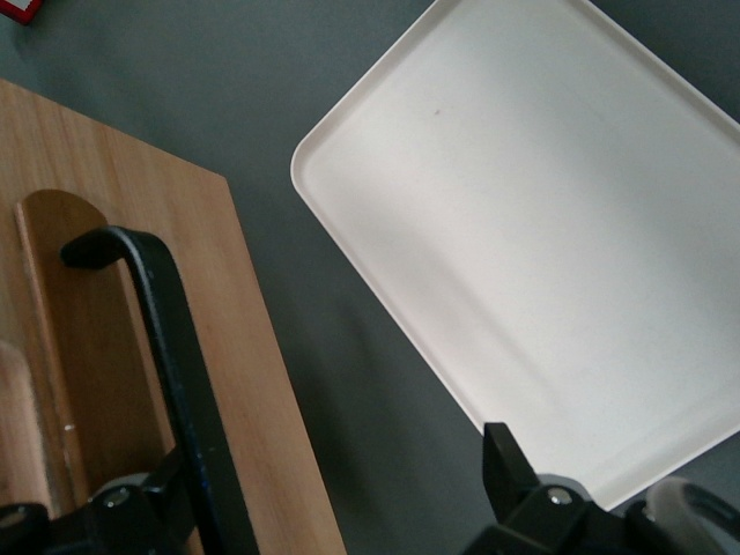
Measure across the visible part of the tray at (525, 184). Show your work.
Actual size: about 27.4 cm
Edges: (436, 372), (700, 96)
Size in pixels = sqrt((700 - 436)^2 + (372 - 96)^2) = 382 px
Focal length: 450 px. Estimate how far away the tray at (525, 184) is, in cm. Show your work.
Depth = focal length * actual size / size in pixels = 450 * 27.4 / 382 = 32.3 cm
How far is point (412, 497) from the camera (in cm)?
36.7
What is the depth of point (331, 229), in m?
0.401
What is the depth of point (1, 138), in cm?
15.9
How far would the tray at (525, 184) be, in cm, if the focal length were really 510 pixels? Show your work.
Depth = focal length * actual size / size in pixels = 510 * 27.4 / 382 = 36.6 cm
